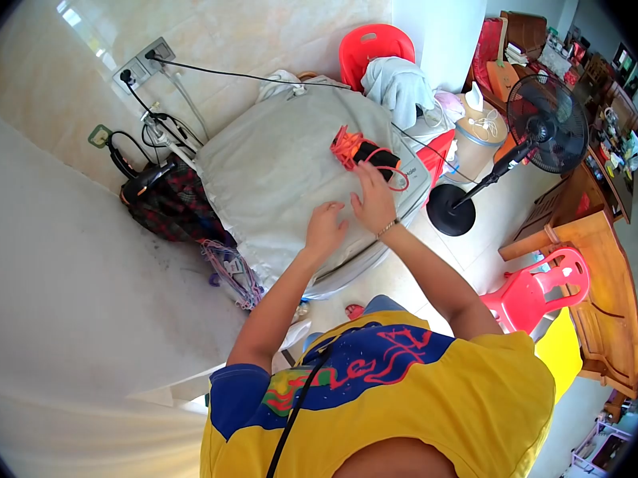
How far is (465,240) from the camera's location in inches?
54.65

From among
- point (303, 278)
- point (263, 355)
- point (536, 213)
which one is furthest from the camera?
point (536, 213)

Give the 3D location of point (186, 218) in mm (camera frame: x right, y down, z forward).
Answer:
(-569, -89, 944)

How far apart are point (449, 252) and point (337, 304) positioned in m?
0.788

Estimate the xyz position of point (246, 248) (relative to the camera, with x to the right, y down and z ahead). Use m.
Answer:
(-0.184, 0.023, 0.604)

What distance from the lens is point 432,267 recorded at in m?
0.413

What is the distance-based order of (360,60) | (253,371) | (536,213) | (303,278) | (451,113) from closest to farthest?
(253,371)
(303,278)
(360,60)
(451,113)
(536,213)

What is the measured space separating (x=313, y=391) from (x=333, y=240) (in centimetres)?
28.8

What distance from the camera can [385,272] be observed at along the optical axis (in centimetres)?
135.8

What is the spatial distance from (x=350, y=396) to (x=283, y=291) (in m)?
0.213

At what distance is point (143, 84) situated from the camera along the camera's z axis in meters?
0.456

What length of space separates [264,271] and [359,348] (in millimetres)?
325

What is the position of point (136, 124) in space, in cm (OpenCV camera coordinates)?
(-55.4, -35.7, 53.2)

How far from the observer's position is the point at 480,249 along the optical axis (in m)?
1.340

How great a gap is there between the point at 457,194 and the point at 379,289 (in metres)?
0.818

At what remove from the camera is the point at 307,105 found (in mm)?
678

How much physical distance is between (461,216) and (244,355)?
1.516m

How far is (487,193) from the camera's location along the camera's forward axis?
1.401 m

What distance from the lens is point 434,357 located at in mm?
258

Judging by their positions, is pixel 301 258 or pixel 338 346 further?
pixel 301 258

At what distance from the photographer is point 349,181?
0.606 m

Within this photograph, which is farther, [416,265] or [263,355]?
[416,265]

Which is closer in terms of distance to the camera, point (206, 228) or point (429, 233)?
point (206, 228)
